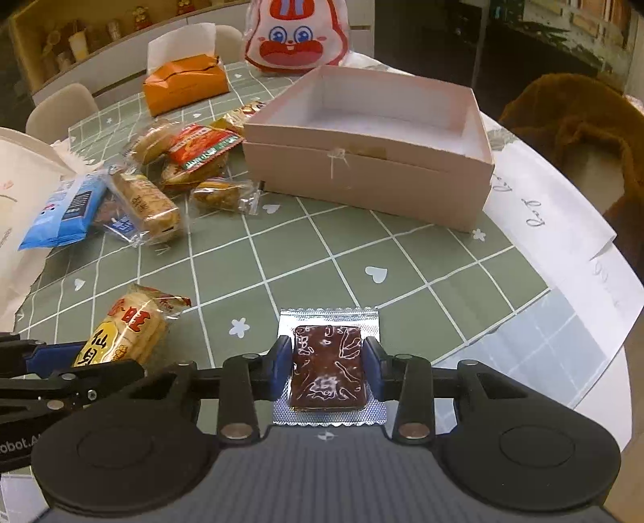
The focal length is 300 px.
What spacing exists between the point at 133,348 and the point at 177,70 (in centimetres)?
50.8

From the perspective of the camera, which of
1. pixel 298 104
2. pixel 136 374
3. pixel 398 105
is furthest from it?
pixel 398 105

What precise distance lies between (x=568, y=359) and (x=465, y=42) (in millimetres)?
2419

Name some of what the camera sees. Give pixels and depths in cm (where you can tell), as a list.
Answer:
- rabbit bag (298, 36): 43.1 cm
- silver wrapper (328, 364): 13.4 cm
- brown plush chair (583, 120)
- orange tissue box (185, 82): 41.2 cm

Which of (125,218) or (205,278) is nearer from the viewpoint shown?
(205,278)

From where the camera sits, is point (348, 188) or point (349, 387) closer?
point (349, 387)

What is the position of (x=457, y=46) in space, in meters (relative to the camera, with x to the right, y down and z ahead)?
(0.985, -1.692, 1.619)

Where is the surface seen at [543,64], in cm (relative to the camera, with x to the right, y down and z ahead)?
(135.6, -128.9, 115.3)

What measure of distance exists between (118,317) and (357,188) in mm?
195

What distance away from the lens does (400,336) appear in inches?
7.05

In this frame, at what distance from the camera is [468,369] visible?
0.082 metres

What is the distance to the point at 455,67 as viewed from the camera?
1.765m

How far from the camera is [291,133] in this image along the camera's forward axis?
214mm

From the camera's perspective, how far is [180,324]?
0.188 m

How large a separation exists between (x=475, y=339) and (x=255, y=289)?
0.496ft

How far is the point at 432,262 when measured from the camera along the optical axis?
0.692 ft

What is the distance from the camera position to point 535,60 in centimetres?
119.2

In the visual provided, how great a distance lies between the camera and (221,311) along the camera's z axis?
19.4 centimetres
